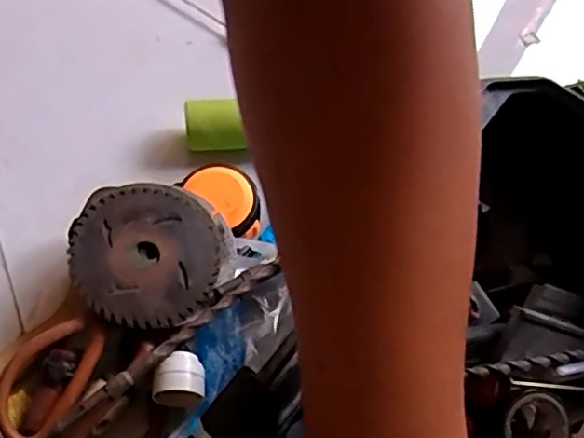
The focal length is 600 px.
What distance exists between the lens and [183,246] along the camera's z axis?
1.398 feet

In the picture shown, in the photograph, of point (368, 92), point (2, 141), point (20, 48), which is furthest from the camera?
point (20, 48)

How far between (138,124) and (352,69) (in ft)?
1.211

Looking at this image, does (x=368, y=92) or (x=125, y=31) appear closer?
(x=368, y=92)

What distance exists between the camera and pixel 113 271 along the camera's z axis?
15.93 inches

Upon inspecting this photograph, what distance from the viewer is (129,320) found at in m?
0.393

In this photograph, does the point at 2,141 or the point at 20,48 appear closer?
the point at 2,141

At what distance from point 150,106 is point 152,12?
11.6 centimetres

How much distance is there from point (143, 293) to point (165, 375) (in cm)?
6.1

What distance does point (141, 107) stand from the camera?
0.559 metres

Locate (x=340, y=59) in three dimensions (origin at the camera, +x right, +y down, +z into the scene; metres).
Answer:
(0.016, -0.054, 0.221)

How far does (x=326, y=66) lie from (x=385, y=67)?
0.068 feet

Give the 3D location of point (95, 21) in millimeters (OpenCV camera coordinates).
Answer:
(-196, -191, 614)

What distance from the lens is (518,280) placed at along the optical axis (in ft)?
1.542

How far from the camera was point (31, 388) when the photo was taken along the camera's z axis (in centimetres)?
38.9

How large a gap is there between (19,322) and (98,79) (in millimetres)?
255

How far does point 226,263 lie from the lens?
0.431m

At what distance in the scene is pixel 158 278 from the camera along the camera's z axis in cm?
41.2

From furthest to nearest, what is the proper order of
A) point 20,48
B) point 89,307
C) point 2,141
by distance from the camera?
1. point 20,48
2. point 2,141
3. point 89,307

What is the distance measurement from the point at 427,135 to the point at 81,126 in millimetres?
407

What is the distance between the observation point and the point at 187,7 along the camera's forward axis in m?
0.616

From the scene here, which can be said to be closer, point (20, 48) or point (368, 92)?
point (368, 92)

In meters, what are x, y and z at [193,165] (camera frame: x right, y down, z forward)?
(-0.088, -0.045, 0.533)
